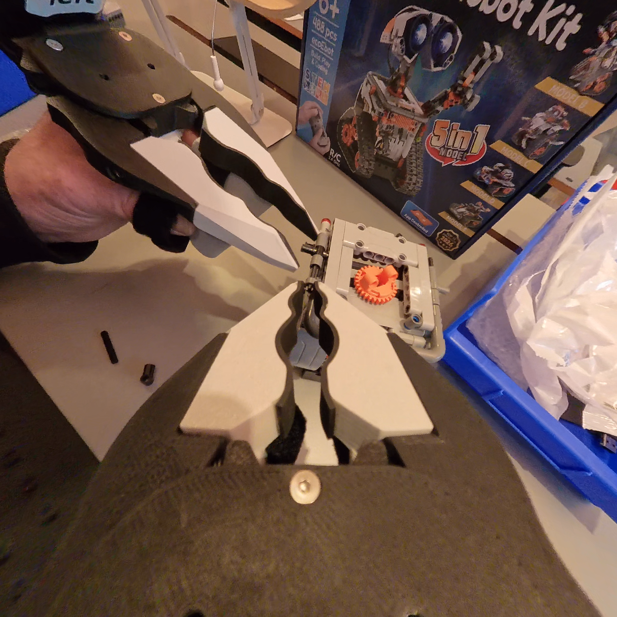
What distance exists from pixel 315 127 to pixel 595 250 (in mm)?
360

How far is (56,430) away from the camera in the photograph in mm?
178

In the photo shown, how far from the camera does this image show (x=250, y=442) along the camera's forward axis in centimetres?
6.7

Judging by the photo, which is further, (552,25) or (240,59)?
(240,59)

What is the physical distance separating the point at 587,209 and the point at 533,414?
0.575 ft

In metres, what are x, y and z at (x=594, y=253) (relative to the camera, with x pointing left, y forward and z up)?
(-0.236, 0.214, 0.045)

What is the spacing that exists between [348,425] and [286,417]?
1.8 centimetres

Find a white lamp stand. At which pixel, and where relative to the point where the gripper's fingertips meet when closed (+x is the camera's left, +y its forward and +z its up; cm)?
[267,123], offset (6.7, 26.4, 28.2)

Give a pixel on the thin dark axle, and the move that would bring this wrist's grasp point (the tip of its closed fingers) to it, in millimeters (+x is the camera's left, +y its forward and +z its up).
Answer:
[315, 273], offset (-4, 11, 7)

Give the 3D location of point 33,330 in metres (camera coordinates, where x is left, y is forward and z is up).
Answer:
(0.228, 0.214, -0.019)

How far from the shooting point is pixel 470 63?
0.744ft

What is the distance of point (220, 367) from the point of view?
8.0cm

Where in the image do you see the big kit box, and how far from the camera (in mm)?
[467, 117], 249 mm

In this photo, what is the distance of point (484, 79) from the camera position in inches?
8.91

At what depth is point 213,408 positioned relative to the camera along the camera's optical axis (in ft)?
0.222

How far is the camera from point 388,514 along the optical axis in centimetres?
4.6

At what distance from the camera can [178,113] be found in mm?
152

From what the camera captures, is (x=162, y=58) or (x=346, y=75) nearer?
(x=162, y=58)

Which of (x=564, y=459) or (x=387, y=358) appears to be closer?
(x=387, y=358)

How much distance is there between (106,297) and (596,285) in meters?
0.412
